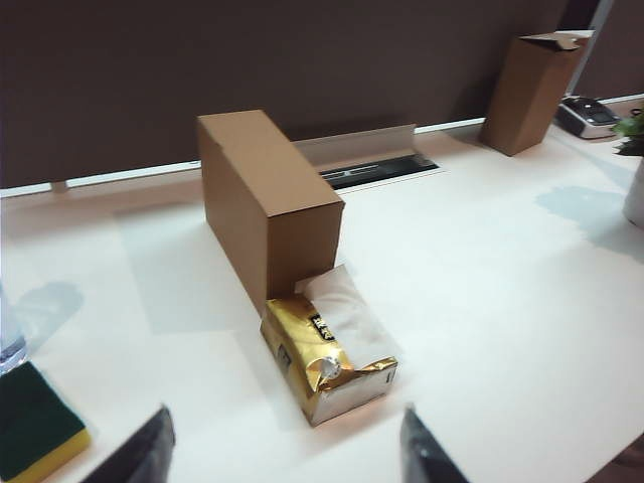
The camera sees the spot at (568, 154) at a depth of 111.6 cm.
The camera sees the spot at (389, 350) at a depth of 50.6 cm.
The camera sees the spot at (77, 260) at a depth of 61.0 cm.
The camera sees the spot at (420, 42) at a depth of 89.6 cm.
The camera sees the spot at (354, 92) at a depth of 89.0 cm.
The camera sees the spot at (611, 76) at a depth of 136.3 cm.
